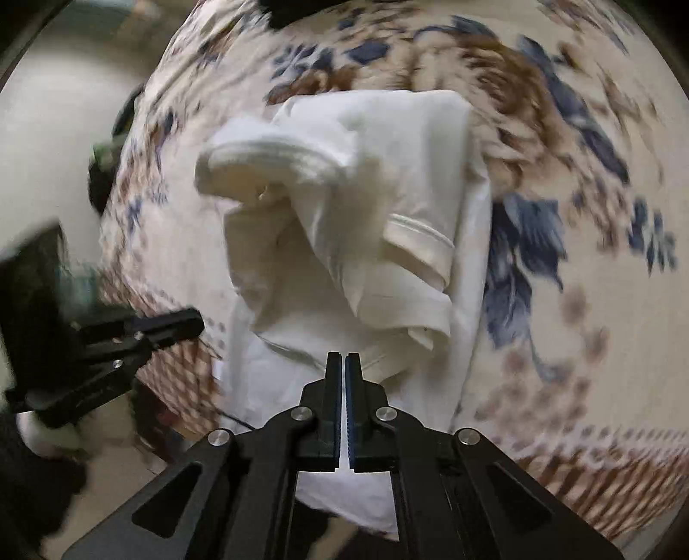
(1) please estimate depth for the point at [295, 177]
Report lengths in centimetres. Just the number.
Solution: 11.9
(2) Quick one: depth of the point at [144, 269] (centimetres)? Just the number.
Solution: 36.3
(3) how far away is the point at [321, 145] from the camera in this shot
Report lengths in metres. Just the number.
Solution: 0.114
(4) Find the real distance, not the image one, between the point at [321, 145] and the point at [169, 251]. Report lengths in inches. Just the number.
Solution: 12.5
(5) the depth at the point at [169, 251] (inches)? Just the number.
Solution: 12.6
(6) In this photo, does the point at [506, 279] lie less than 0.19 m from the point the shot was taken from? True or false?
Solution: True
